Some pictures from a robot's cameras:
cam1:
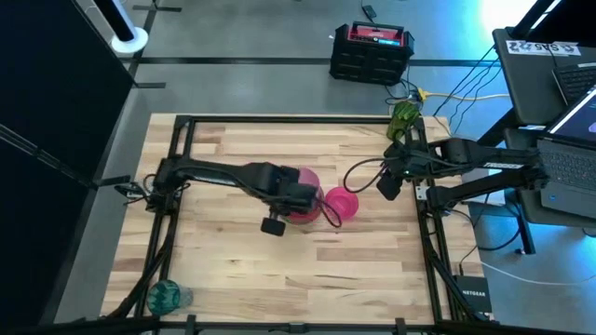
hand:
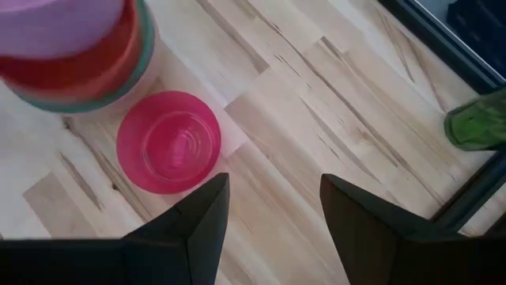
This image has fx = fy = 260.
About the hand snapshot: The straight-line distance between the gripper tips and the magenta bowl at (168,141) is 25.1 cm.
